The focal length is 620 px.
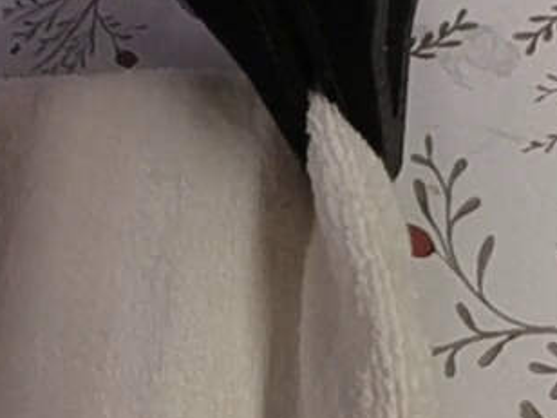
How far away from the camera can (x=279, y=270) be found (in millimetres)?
139

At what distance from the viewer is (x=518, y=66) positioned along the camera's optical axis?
0.521 ft

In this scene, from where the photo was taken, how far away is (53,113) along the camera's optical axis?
6.58 inches

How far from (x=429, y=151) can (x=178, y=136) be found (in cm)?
6.4

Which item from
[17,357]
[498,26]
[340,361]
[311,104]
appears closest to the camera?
[340,361]

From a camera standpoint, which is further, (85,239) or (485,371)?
(85,239)

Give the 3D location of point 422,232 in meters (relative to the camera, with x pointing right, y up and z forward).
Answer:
(0.034, -0.006, 0.145)

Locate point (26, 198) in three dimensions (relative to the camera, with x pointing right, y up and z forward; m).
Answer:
(-0.068, 0.004, 0.158)

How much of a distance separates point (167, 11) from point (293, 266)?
95mm

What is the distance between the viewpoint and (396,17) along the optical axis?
123 mm

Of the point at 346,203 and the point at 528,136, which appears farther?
the point at 528,136

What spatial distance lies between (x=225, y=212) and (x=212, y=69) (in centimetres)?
4.8

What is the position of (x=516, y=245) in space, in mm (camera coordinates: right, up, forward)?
(57, -8, 140)

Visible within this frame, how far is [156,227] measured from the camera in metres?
0.148

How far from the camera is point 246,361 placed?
0.132 meters

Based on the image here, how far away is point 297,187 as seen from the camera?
0.146m

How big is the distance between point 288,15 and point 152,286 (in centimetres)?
7.1

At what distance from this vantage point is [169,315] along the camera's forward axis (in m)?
0.139

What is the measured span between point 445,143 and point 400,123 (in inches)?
1.23

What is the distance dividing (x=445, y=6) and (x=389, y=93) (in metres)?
0.072

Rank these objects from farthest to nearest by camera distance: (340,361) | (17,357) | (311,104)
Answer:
(17,357) → (311,104) → (340,361)

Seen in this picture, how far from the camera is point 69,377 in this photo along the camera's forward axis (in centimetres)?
13.8

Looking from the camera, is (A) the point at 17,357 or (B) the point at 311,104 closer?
(B) the point at 311,104
